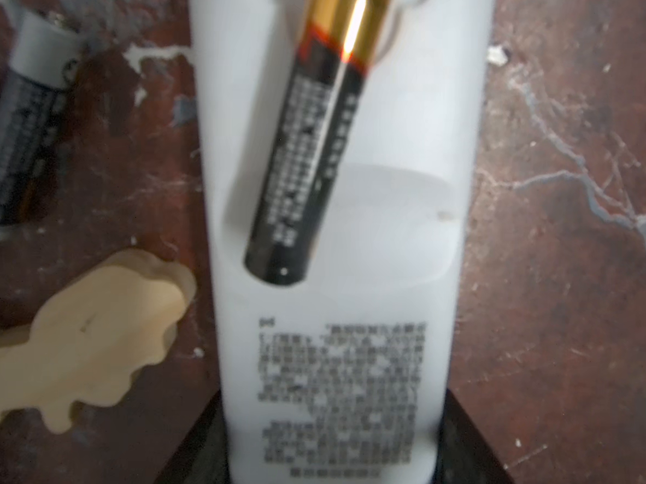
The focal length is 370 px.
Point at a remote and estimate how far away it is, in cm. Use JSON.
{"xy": [340, 356], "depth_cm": 7.1}
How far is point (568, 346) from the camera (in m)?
0.098
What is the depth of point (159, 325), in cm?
8.0
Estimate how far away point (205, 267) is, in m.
0.086
